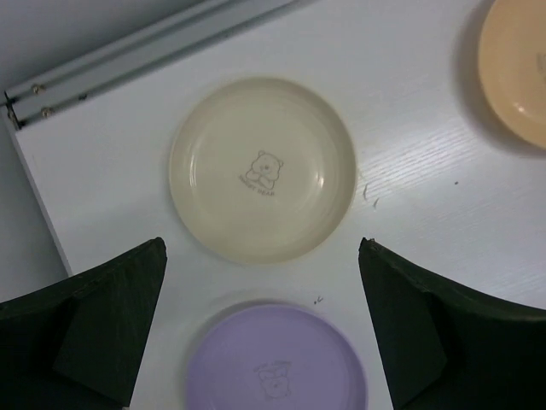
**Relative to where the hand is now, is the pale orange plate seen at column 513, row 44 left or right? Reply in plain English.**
In this image, the pale orange plate sits on the gripper's right.

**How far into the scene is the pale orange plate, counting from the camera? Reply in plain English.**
From where the picture was taken, the pale orange plate is about 35.3 centimetres away.

